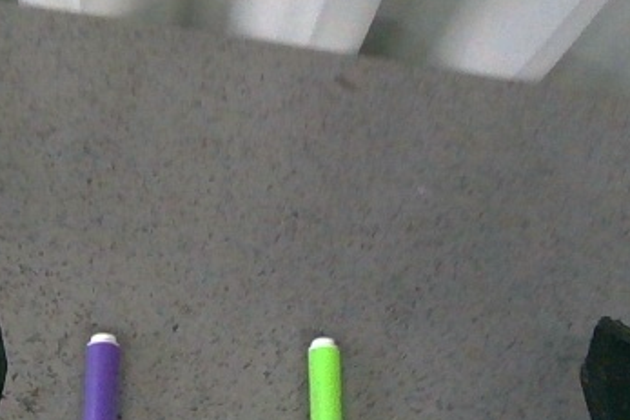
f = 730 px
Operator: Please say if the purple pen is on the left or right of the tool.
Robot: Left
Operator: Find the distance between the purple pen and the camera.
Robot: About 0.330 m
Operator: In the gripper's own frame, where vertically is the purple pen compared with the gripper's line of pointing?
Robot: Down by 0.181 m
